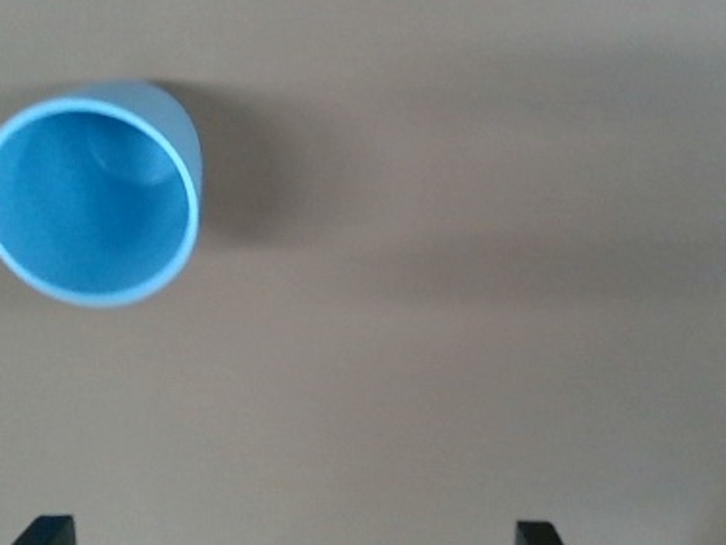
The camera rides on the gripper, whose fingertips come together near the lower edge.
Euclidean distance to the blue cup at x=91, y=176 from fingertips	247 mm
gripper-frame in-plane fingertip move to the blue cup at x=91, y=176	left: 112 mm; up: 80 mm
